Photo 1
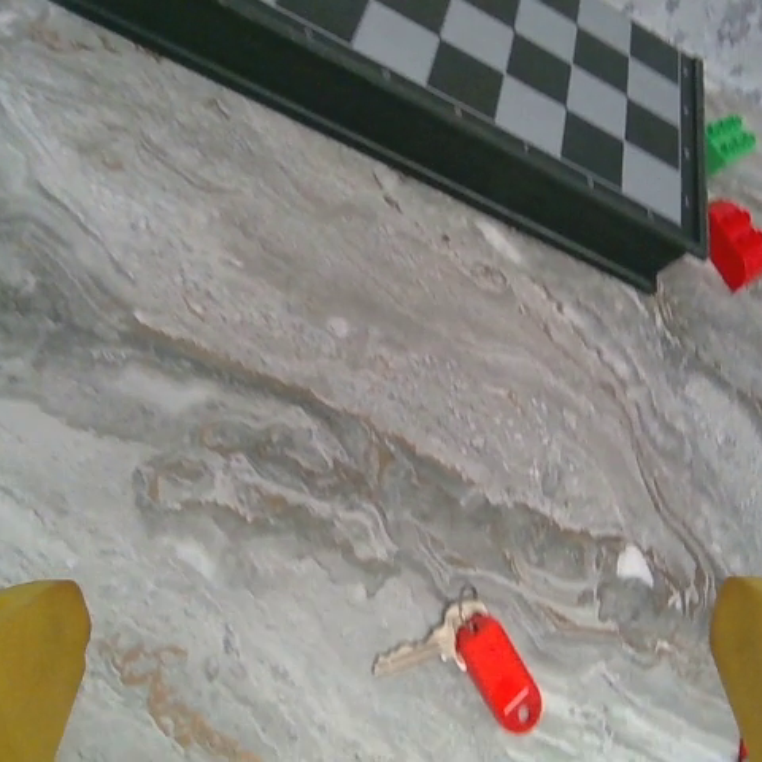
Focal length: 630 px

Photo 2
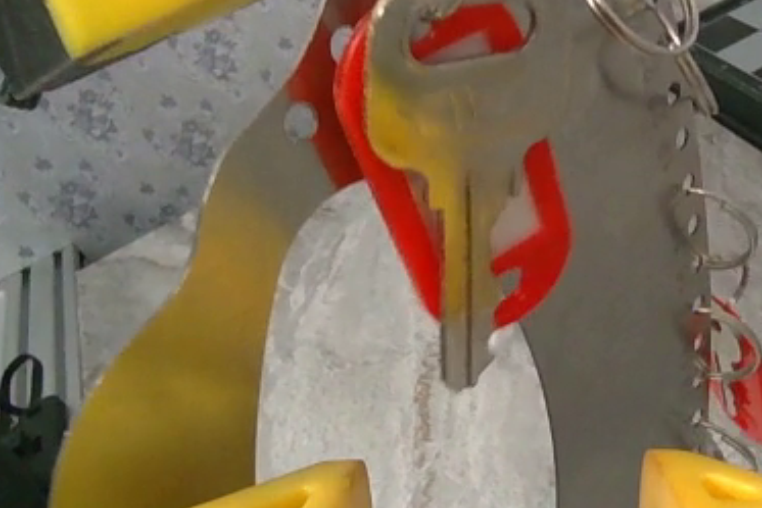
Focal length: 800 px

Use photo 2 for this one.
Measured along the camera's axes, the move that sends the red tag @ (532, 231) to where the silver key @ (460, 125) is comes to 0.009 meters to the left, 0.013 meters up and 0.016 meters back.
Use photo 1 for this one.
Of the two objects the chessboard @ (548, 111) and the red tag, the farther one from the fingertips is the chessboard.
